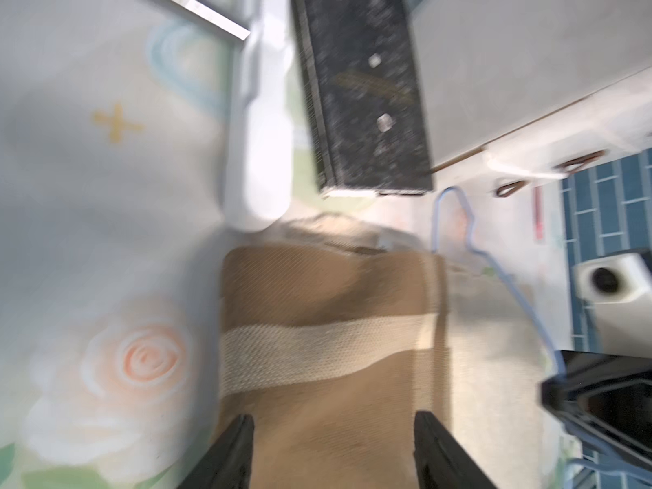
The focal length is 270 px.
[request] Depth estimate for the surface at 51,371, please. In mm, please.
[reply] Approximately 135 mm.
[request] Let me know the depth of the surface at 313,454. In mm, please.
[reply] 163 mm, roughly.
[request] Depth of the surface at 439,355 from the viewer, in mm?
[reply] Depth: 244 mm.
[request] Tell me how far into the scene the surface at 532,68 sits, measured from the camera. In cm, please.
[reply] I'd estimate 24.0 cm.
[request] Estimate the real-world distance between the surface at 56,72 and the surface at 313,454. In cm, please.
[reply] ~24.6 cm
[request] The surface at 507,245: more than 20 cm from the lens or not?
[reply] Yes.
